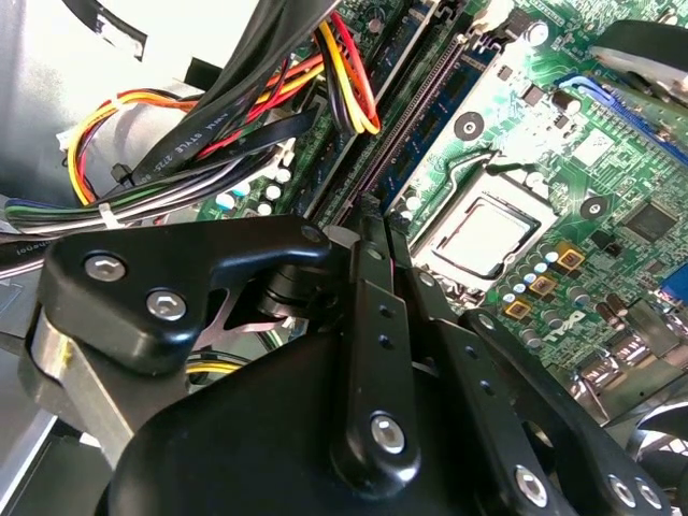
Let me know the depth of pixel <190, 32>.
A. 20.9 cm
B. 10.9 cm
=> B.
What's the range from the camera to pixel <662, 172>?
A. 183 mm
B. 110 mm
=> A.
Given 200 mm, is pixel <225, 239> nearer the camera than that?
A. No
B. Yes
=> B.
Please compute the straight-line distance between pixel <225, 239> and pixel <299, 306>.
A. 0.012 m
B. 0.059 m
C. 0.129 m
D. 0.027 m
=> D.
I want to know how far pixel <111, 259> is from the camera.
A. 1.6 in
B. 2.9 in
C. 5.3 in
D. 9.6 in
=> B.
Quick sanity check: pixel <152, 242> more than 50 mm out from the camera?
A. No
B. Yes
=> B.
